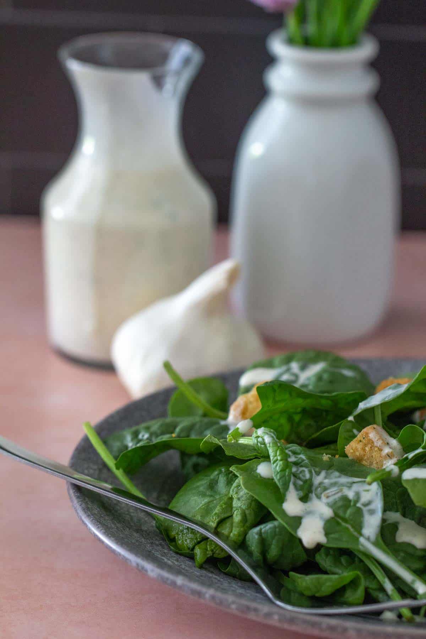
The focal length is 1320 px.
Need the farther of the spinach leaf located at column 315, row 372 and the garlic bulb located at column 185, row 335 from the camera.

The garlic bulb is further.

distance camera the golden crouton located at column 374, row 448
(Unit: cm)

Looks like 38.5 cm.

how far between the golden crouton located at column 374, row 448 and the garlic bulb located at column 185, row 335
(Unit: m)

Roughly 0.154 m.

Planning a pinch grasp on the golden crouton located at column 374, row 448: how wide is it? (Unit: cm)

Looks like 1.6 cm.

